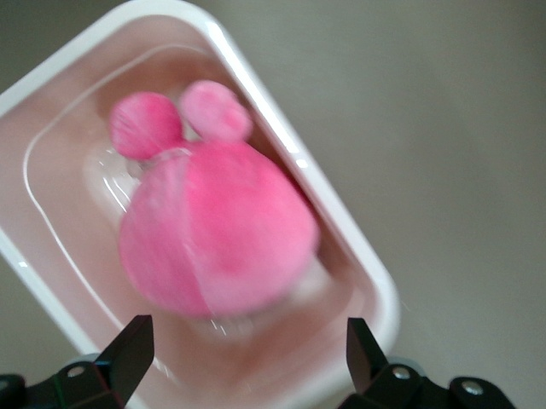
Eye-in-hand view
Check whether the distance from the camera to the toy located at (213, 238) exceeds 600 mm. no
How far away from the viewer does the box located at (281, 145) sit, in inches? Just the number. 10.1
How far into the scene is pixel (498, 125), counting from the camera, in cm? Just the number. 37.9
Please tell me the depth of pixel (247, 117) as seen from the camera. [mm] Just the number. 274
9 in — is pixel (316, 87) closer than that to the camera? no
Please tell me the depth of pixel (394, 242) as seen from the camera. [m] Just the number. 0.391
